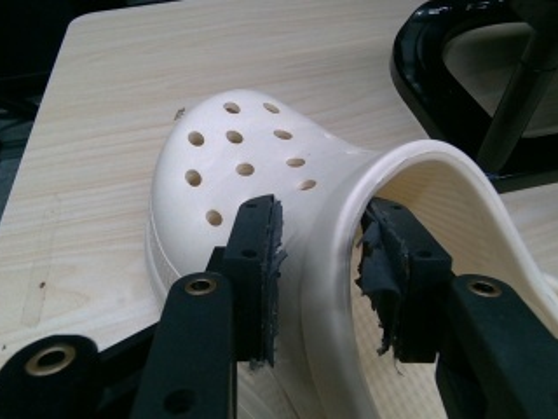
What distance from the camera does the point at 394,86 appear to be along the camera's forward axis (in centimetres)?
29.4

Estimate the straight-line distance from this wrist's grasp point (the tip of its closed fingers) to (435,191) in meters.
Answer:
0.058

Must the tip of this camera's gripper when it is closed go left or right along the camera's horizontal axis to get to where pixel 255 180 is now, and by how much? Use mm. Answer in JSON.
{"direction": "left", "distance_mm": 23}

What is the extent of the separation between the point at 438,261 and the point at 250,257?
0.126ft

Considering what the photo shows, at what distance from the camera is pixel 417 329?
0.078 metres

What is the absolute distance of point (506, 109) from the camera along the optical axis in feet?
0.606

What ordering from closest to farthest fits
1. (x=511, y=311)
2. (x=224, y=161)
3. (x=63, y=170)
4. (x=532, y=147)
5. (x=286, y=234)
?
(x=511, y=311) → (x=286, y=234) → (x=224, y=161) → (x=532, y=147) → (x=63, y=170)

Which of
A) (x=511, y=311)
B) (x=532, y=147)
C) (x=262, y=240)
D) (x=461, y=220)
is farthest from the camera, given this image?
(x=532, y=147)

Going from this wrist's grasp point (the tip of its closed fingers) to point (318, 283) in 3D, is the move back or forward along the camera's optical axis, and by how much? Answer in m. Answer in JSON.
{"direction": "back", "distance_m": 0.024}

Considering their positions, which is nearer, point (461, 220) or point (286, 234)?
point (286, 234)

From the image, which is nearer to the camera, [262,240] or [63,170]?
[262,240]

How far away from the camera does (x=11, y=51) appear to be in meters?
1.429

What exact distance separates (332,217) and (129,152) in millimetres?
203

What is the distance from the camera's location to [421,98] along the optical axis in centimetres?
26.2

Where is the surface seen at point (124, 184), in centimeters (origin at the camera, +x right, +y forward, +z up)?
(-9.6, 23.7, 1.6)

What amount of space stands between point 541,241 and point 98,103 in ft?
1.031

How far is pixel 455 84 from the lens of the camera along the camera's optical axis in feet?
0.878

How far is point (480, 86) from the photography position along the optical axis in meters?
0.285

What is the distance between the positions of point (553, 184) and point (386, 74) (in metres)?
0.149

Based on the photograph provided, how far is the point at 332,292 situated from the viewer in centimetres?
8.6

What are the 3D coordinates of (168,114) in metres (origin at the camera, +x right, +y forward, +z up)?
(-0.082, 0.282, 0.071)

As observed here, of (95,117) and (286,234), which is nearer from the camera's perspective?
(286,234)

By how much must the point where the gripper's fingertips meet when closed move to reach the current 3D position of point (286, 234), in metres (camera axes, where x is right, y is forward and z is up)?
(-0.011, 0.003, -0.001)

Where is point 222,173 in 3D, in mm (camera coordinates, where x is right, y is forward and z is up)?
(-25, 167, 16)

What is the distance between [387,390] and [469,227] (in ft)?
0.225

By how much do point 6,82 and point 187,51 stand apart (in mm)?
1576

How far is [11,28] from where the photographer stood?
4.512 feet
